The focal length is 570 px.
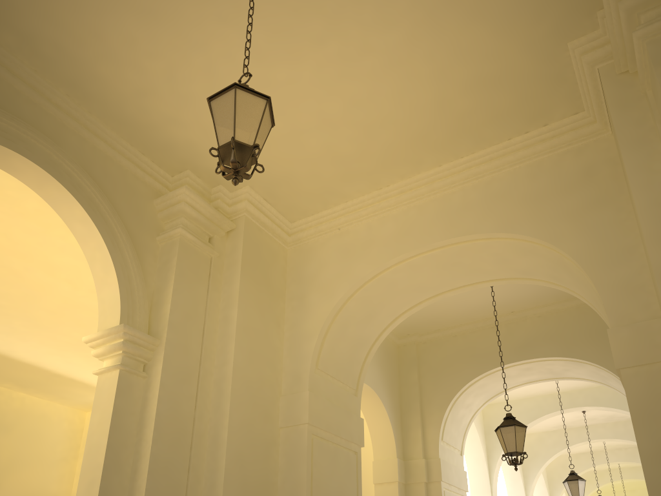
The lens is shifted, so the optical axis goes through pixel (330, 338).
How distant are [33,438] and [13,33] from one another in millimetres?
12706

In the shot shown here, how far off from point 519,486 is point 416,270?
43.2ft

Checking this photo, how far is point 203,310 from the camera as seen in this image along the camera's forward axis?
707cm

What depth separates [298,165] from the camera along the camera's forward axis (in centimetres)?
721

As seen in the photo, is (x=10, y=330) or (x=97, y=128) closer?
(x=97, y=128)

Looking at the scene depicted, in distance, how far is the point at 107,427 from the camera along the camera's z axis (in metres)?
5.84

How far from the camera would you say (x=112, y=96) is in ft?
20.4

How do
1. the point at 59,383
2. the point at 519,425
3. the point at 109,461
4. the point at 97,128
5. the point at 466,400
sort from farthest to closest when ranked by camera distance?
the point at 59,383 → the point at 466,400 → the point at 519,425 → the point at 97,128 → the point at 109,461

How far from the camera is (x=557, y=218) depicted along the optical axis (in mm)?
6321

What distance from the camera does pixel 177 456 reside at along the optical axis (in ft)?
20.2

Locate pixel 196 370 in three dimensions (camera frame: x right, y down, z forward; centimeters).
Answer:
(-159, 38, 673)

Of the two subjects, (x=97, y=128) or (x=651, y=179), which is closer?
(x=651, y=179)

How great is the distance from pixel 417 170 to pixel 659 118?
3.01 metres

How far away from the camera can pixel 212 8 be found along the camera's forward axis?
5.29m

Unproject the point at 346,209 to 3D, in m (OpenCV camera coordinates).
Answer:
(0.22, -1.80, 7.90)

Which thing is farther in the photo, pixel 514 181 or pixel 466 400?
pixel 466 400

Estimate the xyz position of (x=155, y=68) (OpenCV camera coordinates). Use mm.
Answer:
(-1830, -2812, 5902)

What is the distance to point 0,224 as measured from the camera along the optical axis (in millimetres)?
8554

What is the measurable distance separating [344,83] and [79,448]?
14.4 m

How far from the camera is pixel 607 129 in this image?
6312 mm

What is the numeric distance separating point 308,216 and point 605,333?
572 centimetres

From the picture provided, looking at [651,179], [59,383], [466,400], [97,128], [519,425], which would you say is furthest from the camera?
[59,383]

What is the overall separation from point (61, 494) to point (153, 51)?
547 inches
